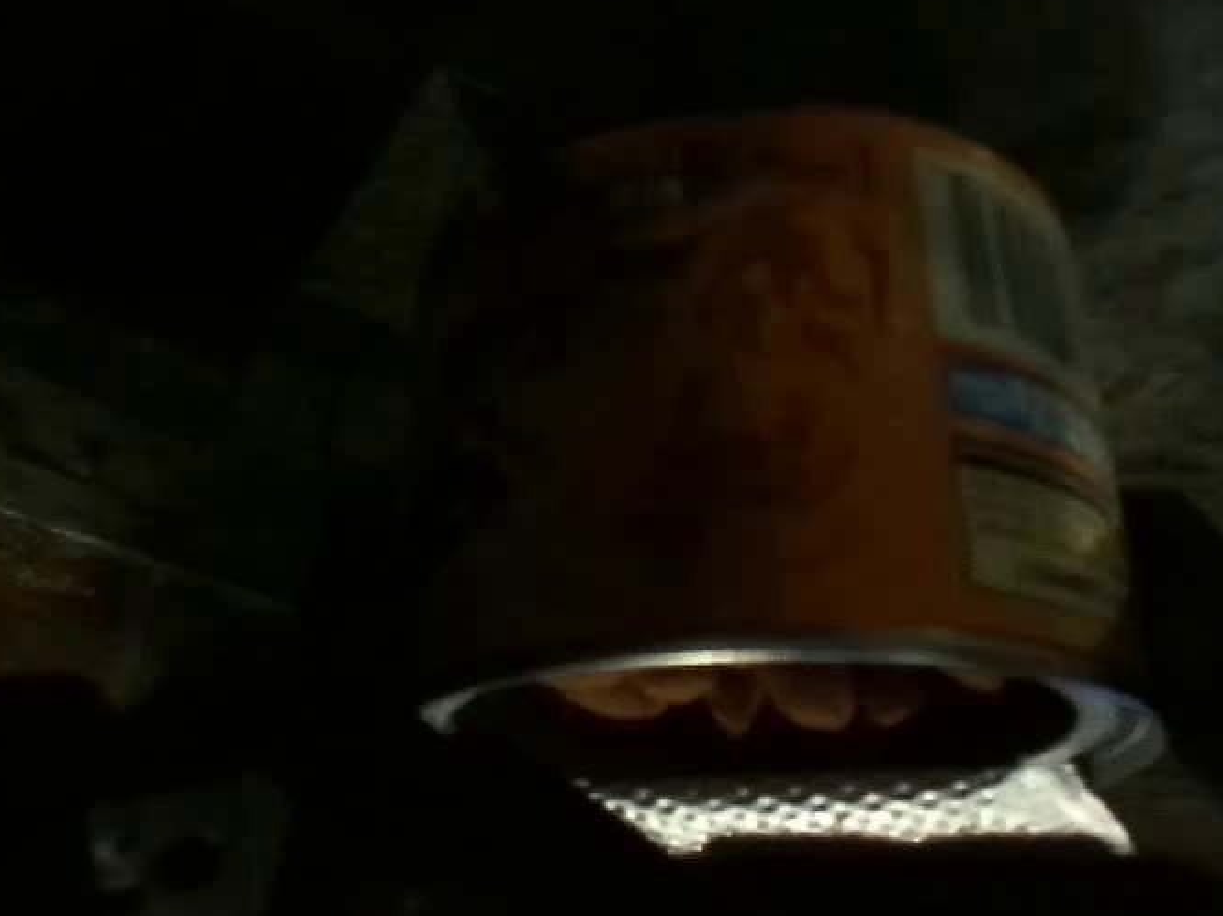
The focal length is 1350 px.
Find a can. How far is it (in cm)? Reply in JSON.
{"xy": [766, 384], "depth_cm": 12.4}
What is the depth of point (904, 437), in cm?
12.2
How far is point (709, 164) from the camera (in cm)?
13.6
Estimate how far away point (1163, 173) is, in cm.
19.8
